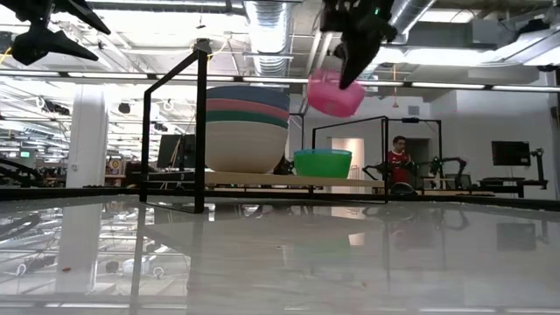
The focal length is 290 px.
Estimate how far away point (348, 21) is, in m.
0.48
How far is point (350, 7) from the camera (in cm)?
47.4
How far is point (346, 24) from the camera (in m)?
0.49
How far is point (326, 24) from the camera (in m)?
0.48
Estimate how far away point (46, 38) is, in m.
0.45
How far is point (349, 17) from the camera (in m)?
0.48
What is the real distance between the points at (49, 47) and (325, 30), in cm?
45.4
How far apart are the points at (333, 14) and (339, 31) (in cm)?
5.9
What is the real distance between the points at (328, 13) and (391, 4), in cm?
11.3
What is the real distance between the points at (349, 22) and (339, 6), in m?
0.03
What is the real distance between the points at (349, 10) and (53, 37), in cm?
47.8
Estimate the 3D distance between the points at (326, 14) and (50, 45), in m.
0.45
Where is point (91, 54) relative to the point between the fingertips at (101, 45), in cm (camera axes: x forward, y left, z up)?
0.6, 2.1, -1.4
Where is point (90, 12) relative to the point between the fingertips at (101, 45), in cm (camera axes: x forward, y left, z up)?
-3.1, -0.2, 3.8
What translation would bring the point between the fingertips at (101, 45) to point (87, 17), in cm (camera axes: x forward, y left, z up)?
-4.2, -0.4, 2.6
